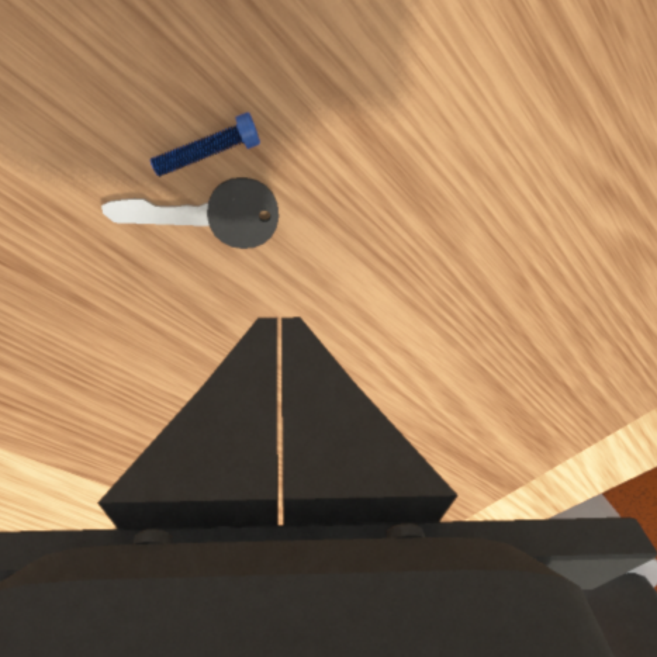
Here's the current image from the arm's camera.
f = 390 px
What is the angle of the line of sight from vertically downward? 37 deg
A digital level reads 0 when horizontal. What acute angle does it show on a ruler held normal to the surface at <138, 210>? 90 deg
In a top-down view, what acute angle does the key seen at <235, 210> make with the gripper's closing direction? 5 deg
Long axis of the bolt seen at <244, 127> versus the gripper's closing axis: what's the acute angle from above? 20 deg
